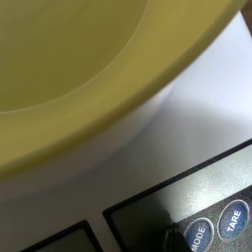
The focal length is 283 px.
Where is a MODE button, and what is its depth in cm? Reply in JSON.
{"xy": [199, 235], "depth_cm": 9.8}
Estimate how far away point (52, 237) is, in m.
0.089
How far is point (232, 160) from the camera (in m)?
0.098
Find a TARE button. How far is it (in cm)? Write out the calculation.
Location: (234, 222)
Edge pixels: (224, 239), (243, 201)
Size in pixels = sqrt((243 - 224)^2 + (239 - 201)^2) = 42 px
Actual size ≈ 1.5 cm
Depth = focal length * actual size / size in pixels = 283 * 1.5 / 42 = 10.1 cm
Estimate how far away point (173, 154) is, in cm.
9.4
